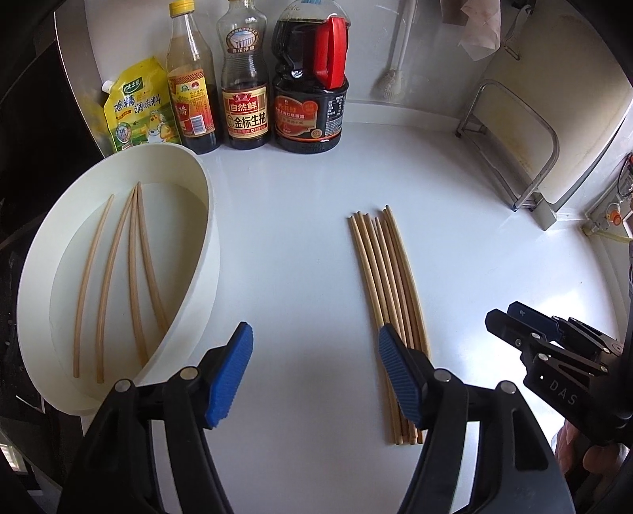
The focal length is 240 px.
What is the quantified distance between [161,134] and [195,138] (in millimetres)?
72

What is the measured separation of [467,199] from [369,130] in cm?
20.1

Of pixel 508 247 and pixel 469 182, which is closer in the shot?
pixel 508 247

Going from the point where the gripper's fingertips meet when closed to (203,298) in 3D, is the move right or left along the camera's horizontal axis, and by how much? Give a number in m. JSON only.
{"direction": "left", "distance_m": 0.079}

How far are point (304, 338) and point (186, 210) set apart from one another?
0.590ft

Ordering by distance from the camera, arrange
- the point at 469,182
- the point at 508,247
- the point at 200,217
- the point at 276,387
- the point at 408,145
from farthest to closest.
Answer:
the point at 408,145
the point at 469,182
the point at 508,247
the point at 200,217
the point at 276,387

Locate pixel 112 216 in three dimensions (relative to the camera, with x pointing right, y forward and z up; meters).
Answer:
(-0.258, 0.223, 0.062)

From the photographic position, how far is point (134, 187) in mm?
243

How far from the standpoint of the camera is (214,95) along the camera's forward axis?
0.821 ft

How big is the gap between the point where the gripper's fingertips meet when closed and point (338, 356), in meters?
0.084

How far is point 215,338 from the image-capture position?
0.197m

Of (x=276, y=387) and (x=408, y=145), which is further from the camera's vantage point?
(x=408, y=145)

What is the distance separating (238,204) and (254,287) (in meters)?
0.108

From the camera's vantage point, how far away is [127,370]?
14.9cm

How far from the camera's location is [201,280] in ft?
0.474

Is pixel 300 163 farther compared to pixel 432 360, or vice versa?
pixel 300 163

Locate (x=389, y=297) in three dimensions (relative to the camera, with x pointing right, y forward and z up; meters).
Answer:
(0.070, 0.221, -0.031)

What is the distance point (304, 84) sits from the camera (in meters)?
0.230

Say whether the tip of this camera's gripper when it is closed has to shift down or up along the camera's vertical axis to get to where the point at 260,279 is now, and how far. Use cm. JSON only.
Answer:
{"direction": "up", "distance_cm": 2.0}

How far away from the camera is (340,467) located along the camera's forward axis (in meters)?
0.150

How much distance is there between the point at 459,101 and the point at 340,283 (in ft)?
1.483

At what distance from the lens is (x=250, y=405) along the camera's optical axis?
0.173m

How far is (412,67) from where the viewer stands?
0.931 feet

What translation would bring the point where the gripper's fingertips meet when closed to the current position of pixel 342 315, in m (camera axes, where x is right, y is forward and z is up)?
(0.024, 0.086, -0.012)

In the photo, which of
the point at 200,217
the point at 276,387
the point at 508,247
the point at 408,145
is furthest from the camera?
the point at 408,145

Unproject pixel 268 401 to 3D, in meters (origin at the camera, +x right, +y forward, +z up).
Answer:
(-0.039, 0.176, -0.114)

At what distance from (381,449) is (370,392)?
5.7cm
